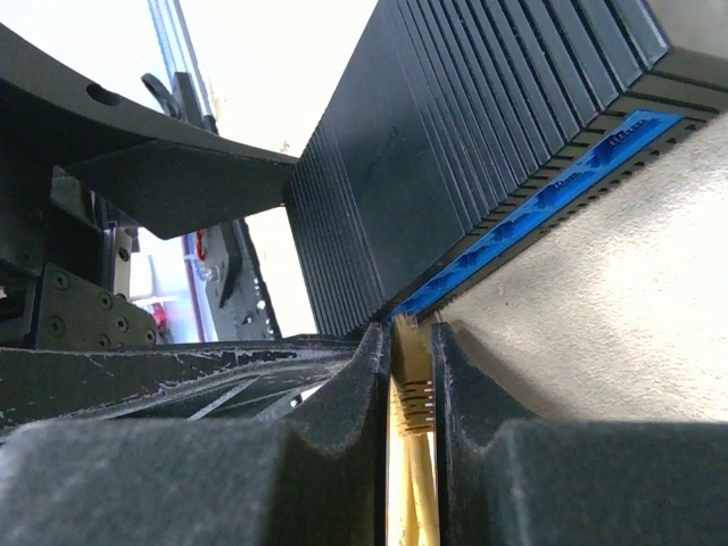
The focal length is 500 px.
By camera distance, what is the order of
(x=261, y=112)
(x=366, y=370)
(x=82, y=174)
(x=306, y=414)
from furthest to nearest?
(x=261, y=112)
(x=82, y=174)
(x=366, y=370)
(x=306, y=414)

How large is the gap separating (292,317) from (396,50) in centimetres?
19.2

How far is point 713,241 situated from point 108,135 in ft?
0.533

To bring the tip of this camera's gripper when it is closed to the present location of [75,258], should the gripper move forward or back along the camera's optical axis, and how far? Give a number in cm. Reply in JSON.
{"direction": "forward", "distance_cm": 3.7}

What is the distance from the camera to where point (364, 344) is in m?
0.121

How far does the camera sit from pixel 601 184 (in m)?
0.095

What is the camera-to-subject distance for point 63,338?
0.500 feet

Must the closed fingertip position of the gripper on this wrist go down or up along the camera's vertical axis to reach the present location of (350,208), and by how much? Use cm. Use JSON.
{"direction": "up", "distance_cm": 4.7}

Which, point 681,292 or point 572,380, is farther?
point 572,380

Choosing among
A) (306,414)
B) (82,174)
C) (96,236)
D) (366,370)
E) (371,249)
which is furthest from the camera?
(96,236)

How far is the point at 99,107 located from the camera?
0.512 feet

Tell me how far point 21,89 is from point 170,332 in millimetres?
606

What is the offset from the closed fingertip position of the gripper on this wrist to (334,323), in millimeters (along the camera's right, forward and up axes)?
(-24, 15, 12)

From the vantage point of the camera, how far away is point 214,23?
14.07 inches

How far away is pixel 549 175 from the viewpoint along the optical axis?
0.283 feet

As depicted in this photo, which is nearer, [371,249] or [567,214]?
[567,214]

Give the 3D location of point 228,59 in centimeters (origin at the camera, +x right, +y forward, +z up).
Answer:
(-8.9, 33.8, 14.1)

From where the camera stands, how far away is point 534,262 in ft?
0.395

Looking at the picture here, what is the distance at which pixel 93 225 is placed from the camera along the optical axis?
0.194 metres

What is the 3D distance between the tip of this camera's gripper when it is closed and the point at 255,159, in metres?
0.090

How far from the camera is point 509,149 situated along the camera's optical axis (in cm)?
8.9

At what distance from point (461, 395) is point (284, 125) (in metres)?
0.207

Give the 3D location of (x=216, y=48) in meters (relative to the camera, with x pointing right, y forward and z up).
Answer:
(-0.101, 0.357, 0.156)

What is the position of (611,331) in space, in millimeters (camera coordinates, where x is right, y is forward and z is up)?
(54, 102, -13)

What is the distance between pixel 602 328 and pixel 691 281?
2.3cm

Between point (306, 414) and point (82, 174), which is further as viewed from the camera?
point (82, 174)

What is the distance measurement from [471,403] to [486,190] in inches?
1.59
